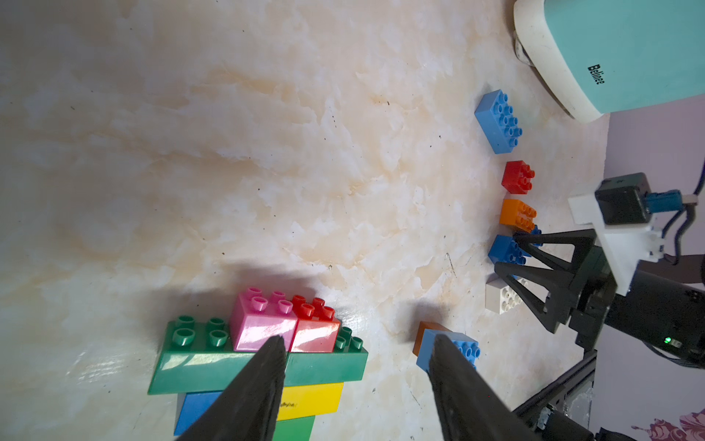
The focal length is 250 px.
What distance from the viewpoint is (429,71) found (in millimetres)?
239

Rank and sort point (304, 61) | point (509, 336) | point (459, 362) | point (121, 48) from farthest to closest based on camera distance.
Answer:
point (509, 336) > point (304, 61) > point (121, 48) > point (459, 362)

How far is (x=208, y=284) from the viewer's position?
150 millimetres

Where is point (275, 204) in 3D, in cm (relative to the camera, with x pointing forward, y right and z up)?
(16.8, -5.4, 0.5)

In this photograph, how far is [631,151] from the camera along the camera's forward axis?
0.555 meters

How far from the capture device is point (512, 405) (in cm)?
38.3

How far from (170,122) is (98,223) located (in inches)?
2.32

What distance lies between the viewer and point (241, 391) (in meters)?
0.066

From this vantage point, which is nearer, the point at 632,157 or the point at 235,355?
the point at 235,355

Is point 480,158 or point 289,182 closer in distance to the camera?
point 289,182

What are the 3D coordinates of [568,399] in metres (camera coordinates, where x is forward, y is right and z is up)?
(0.490, 0.425, -0.350)

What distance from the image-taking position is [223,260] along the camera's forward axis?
15.3 centimetres

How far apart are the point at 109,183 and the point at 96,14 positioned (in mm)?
74

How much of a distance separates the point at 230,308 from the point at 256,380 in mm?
99

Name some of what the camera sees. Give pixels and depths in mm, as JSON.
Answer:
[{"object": "long green brick", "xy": [198, 365], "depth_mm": 122}]

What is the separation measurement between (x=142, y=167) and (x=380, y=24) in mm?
197

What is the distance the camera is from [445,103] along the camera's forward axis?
255mm

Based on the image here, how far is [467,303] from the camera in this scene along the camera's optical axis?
0.299m
